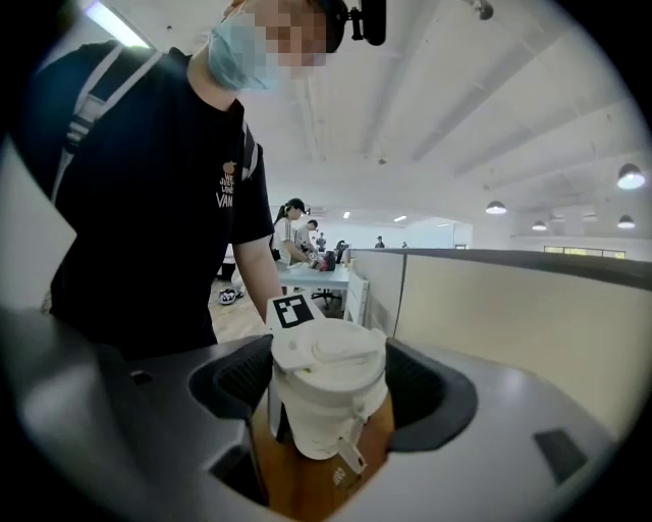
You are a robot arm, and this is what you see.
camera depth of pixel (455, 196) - 3.76 m
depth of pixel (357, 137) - 2.81 m
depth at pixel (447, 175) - 3.60 m
